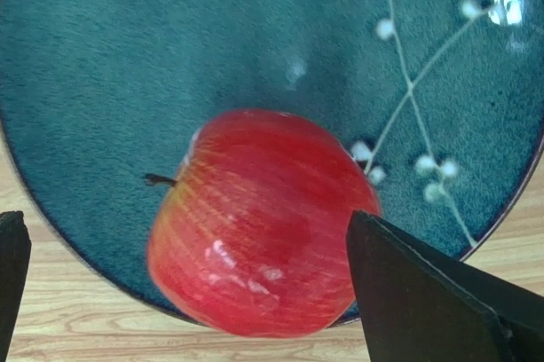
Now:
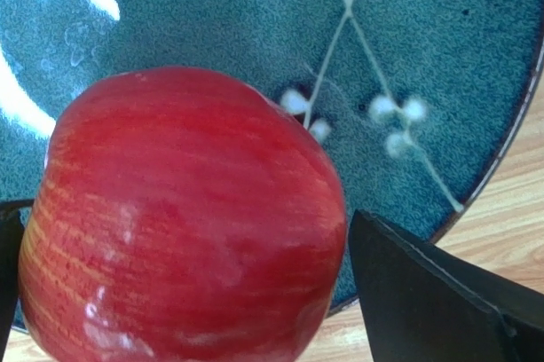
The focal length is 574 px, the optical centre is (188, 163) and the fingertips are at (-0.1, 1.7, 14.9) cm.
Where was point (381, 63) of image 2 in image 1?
[428, 132]
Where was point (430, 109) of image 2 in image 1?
[460, 169]
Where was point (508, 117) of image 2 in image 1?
[516, 181]
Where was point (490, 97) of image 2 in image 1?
[504, 165]
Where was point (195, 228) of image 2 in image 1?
[293, 207]
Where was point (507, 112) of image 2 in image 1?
[515, 177]
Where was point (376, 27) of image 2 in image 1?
[428, 106]
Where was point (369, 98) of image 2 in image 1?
[416, 155]
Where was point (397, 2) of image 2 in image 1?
[445, 90]
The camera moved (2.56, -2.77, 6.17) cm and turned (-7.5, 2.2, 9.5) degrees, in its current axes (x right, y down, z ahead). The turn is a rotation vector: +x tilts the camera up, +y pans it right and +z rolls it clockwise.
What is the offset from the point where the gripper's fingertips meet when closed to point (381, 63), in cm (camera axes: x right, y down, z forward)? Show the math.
In image 1: (428, 132)
Lens distortion: small
With the camera's turn undone = (428, 132) rotated by (7.5, -2.2, -9.5) degrees = (392, 19)
Parallax in y = 19 - 63 = -44 px
Pixels from centre = 19 - 163 = -144 px
Depth = (focal length × move down - pixels from centre × move ahead) / parallax = (574 × (-2.77) - (-144) × 6.17) / (-44) = (-1589.98 - (-888.48)) / (-44) = -701.5 / (-44) = 15.9 cm
Right of the camera = (x - centre x) × depth / focal length = (381 - 188) × 15.9 / 574 = 5.3 cm
Down from the camera = (y - centre y) × depth / focal length = (63 - 163) × 15.9 / 574 = -2.8 cm
Offset = (right, down, depth) - fingertips = (5.3, -2.8, 15.9) - (-0.1, 1.7, 14.9) = (5.4, -4.5, 1.0) cm
Would closing now pinch that exact spot? no
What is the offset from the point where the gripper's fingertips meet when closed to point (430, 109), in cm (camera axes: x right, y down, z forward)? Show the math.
In image 1: (460, 169)
Lens distortion: small
With the camera's turn undone = (460, 169) rotated by (7.5, -2.2, -9.5) degrees = (428, 51)
Parallax in y = 51 - 109 = -58 px
Pixels from centre = 51 - 163 = -112 px
Depth = (focal length × move down - pixels from centre × move ahead) / parallax = (574 × (-2.77) - (-112) × 6.17) / (-58) = (-1589.98 - (-691.04)) / (-58) = -898.94 / (-58) = 15.5 cm
Right of the camera = (x - centre x) × depth / focal length = (430 - 188) × 15.5 / 574 = 6.5 cm
Down from the camera = (y - centre y) × depth / focal length = (109 - 163) × 15.5 / 574 = -1.5 cm
Offset = (right, down, depth) - fingertips = (6.5, -1.5, 15.5) - (-0.1, 1.7, 14.9) = (6.6, -3.2, 0.6) cm
Would closing now pinch that exact spot? no
